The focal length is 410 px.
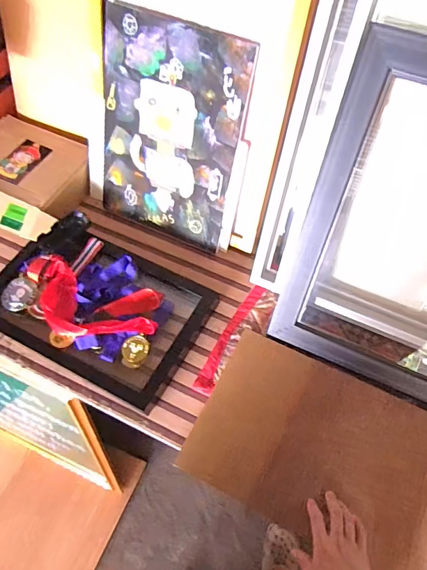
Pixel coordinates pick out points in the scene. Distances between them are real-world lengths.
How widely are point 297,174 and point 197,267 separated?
0.971 feet

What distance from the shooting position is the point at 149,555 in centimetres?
125.4

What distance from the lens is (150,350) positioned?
2.559 ft

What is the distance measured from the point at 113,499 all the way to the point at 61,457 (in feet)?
0.739

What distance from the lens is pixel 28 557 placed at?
1.269 metres

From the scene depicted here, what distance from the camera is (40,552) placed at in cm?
127.4

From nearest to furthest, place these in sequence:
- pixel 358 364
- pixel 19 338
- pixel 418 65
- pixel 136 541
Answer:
pixel 418 65
pixel 358 364
pixel 19 338
pixel 136 541

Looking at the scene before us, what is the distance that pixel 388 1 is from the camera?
1.795 feet

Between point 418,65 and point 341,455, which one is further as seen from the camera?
point 341,455

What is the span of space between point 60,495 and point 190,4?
140.3 cm

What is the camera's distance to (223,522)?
129.0 centimetres

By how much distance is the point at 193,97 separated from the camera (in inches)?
30.47

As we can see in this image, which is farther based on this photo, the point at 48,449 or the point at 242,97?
the point at 48,449

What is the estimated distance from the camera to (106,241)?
88.2cm

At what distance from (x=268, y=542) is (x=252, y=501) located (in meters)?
0.730

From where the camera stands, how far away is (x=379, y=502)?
61.8cm

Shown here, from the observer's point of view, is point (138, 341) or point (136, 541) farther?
point (136, 541)

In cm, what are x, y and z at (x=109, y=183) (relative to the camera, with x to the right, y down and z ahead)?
(-22.9, -22.4, 94.9)

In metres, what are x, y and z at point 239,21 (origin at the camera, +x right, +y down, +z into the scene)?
(0.046, -0.432, 0.689)

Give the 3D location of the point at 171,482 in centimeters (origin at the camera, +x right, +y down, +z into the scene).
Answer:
(-13.9, 66.6, 134.8)

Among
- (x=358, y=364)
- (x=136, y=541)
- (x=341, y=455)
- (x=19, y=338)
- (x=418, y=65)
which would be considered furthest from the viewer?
(x=136, y=541)

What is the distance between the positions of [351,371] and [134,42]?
72.6 cm

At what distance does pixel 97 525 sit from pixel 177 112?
1248mm
